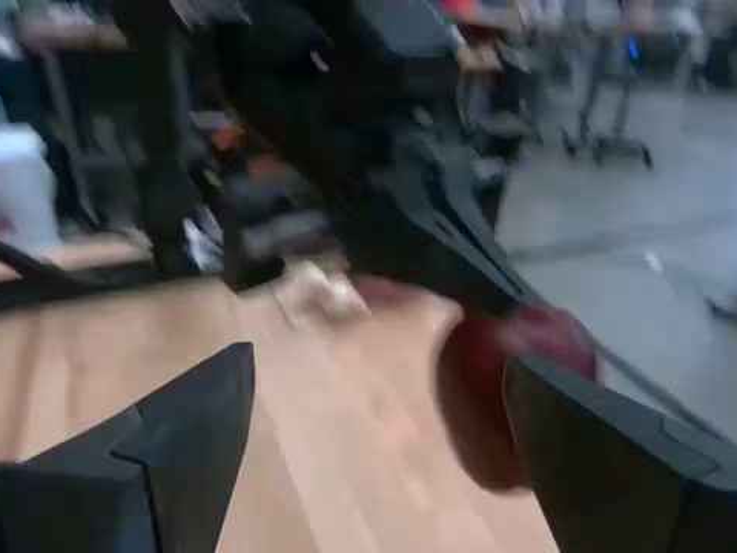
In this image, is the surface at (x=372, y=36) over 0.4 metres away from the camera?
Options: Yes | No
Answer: No
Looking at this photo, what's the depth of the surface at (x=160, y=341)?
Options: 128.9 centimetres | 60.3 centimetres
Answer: 60.3 centimetres
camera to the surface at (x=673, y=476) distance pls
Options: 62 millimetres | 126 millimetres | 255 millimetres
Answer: 62 millimetres
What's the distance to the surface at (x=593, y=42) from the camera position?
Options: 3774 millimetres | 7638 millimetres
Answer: 3774 millimetres
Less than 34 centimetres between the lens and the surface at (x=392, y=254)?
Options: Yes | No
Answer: Yes
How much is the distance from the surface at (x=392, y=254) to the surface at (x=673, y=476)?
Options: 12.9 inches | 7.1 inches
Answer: 7.1 inches
